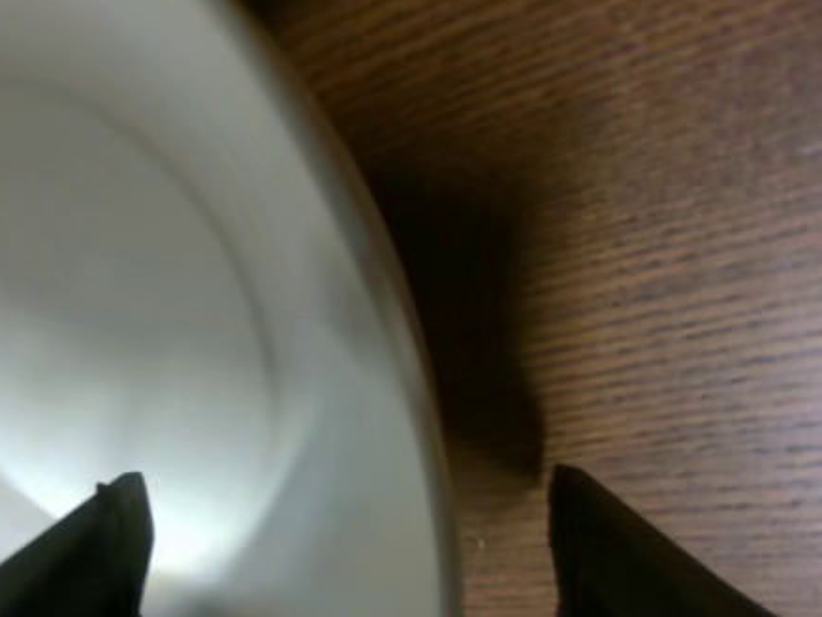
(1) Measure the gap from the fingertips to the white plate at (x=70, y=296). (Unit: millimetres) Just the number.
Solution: 76
